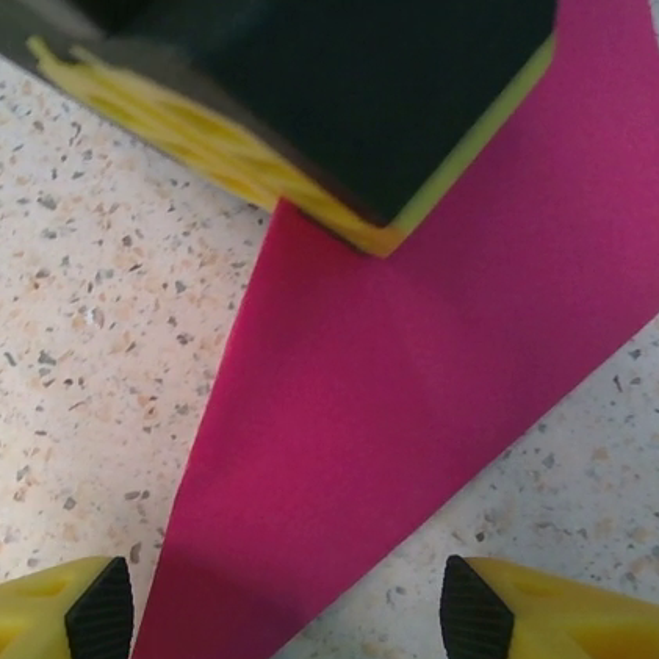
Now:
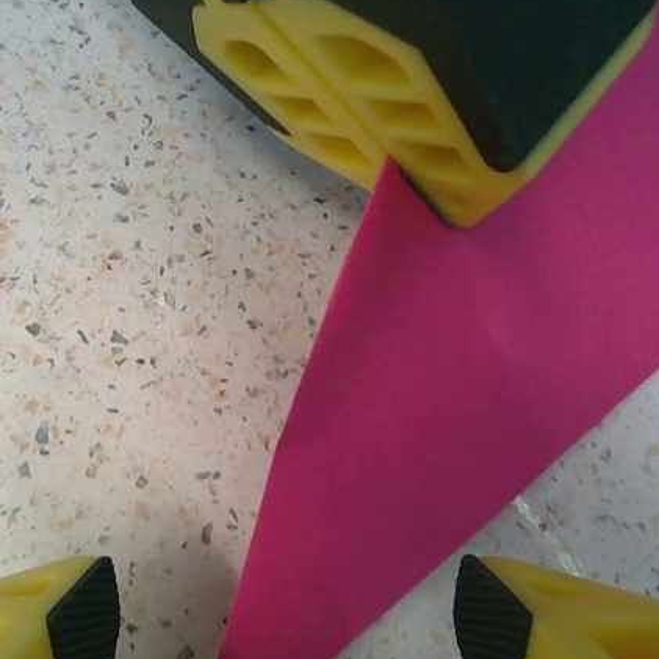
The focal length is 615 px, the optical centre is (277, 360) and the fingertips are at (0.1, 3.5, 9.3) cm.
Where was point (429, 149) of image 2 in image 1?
[311, 199]
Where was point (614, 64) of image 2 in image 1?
[506, 100]
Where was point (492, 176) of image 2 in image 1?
[372, 229]
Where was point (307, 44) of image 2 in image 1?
[153, 105]
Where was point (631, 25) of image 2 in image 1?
[521, 61]
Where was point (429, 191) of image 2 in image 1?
[331, 226]
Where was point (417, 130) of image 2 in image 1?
[292, 183]
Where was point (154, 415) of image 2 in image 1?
[82, 436]
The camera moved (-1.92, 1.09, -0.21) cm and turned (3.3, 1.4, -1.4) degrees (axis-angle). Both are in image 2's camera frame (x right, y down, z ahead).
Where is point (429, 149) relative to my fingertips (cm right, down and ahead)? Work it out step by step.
Match in image 1: (311, 199)
Lens distortion: small
With the camera's turn undone = (311, 199) rotated by (-3.3, -1.4, 1.4) degrees = (299, 237)
Parallax in x = 299 - 429 = -130 px
Pixels from centre = 299 - 277 = 22 px
Depth = (focal length * move right - pixels from centre * move ahead) / parallax = (615 * (-1.92) - 22 * (-0.21)) / (-130) = (-1180.8 - (-4.62)) / (-130) = -1176.18 / (-130) = 9.0 cm
Right of the camera = (x - centre x) * depth / focal length = (429 - 277) * 9.0 / 615 = 2.2 cm
Down from the camera = (y - centre y) * depth / focal length = (149 - 360) * 9.0 / 615 = -3.1 cm
From the fingertips = (right, down, depth) - fingertips = (2.2, -3.1, 9.0) - (0.1, 3.5, 9.3) = (2.1, -6.6, -0.3) cm
Would closing now pinch that exact spot? no
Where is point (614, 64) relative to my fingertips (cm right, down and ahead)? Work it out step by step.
Match in image 1: (506, 100)
Lens distortion: small
With the camera's turn undone = (506, 100) rotated by (-3.3, -1.4, 1.4) degrees = (490, 148)
Parallax in x = 490 - 614 = -124 px
Pixels from centre = 490 - 277 = 213 px
Depth = (focal length * move right - pixels from centre * move ahead) / parallax = (615 * (-1.92) - 213 * (-0.21)) / (-124) = (-1180.8 - (-44.73)) / (-124) = -1136.07 / (-124) = 9.2 cm
Right of the camera = (x - centre x) * depth / focal length = (614 - 277) * 9.2 / 615 = 5.0 cm
Down from the camera = (y - centre y) * depth / focal length = (64 - 360) * 9.2 / 615 = -4.4 cm
From the fingertips = (right, down, depth) - fingertips = (5.0, -4.4, 9.2) - (0.1, 3.5, 9.3) = (4.9, -7.9, -0.1) cm
Would closing now pinch that exact spot? no
